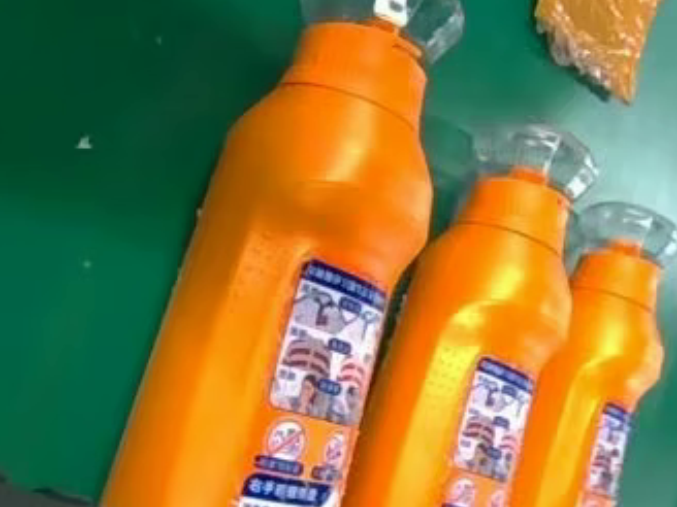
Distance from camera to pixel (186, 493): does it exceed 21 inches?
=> No
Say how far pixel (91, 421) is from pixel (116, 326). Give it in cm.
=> About 3.4 centimetres apart.
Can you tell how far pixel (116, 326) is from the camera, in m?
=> 0.315 metres from the camera.
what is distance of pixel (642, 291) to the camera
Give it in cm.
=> Roughly 48.9 centimetres.
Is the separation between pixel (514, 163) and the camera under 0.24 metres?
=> No
